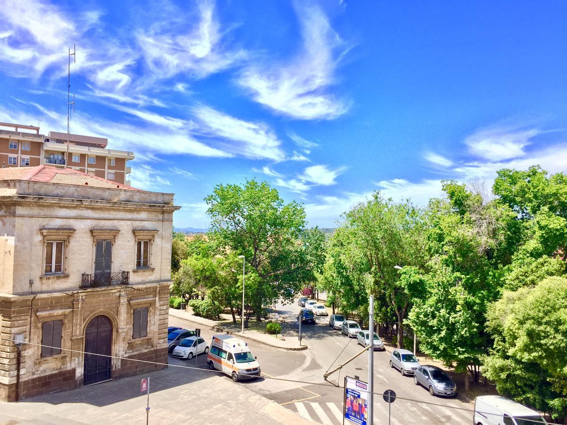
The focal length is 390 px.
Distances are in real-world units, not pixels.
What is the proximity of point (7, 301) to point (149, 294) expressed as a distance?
756 cm

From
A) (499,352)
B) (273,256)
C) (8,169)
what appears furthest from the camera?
(273,256)

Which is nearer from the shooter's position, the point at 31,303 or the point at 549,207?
the point at 31,303

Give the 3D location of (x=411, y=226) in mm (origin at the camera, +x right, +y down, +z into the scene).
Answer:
(11782, 1285, 36031)

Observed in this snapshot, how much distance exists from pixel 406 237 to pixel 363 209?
15.6 ft

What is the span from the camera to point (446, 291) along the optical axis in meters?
24.2

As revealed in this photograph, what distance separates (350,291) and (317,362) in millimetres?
13287

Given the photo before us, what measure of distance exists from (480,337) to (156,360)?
65.6ft

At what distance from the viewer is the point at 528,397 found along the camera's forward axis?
1986 centimetres

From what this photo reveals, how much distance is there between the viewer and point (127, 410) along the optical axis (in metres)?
19.0

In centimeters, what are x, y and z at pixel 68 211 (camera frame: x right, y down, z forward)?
(-1153, -6, 2098)

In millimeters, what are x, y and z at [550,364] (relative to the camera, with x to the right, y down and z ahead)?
(12091, 6895, 17688)

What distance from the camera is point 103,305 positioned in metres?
22.3

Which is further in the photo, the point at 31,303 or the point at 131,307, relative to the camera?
the point at 131,307

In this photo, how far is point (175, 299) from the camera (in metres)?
49.9

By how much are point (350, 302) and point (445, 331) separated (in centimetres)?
1937

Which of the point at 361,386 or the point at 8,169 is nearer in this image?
the point at 361,386

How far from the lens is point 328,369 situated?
89.6 feet

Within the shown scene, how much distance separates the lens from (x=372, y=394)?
1481 cm

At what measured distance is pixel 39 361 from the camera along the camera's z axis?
64.4 feet

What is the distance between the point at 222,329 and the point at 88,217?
65.9ft

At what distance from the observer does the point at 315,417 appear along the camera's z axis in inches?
780

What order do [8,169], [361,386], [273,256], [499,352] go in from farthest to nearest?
1. [273,256]
2. [8,169]
3. [499,352]
4. [361,386]
